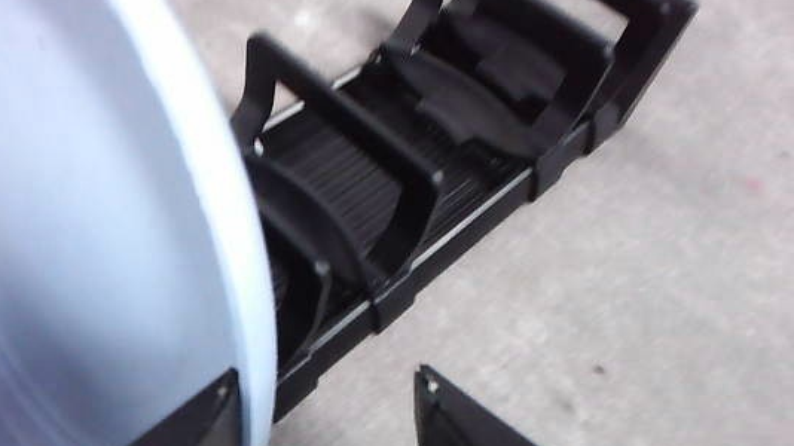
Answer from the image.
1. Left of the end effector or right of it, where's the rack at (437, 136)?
Right
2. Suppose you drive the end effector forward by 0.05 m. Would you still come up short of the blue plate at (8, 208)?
Yep
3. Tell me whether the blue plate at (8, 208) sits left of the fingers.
Yep
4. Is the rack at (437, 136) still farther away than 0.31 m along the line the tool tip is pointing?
Nope
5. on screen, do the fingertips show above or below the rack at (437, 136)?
Below
